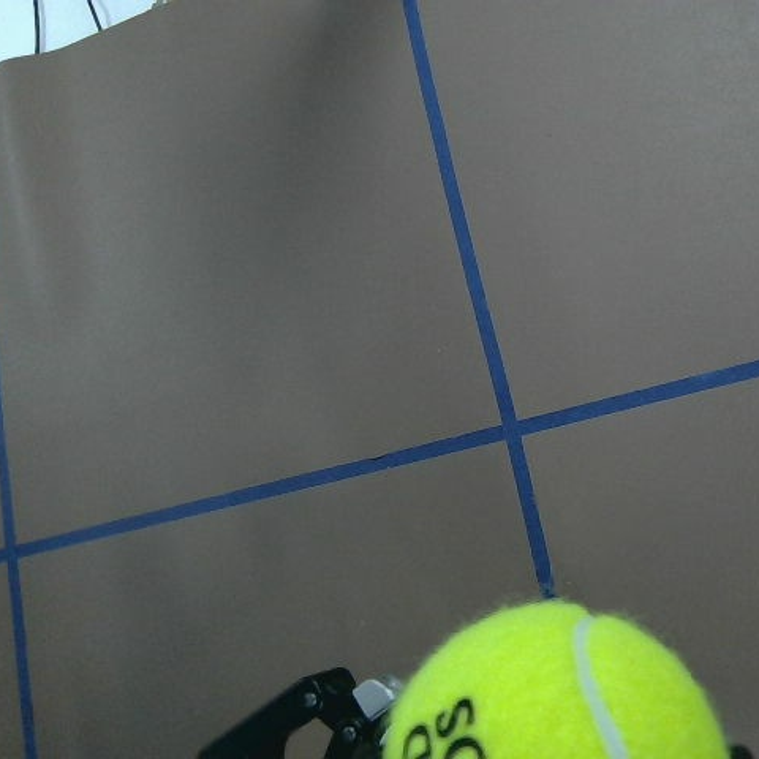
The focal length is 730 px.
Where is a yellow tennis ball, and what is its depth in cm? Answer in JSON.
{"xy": [543, 680], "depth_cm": 13.0}
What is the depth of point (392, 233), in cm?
51.0
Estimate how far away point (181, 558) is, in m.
0.52
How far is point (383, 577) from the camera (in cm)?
48.2
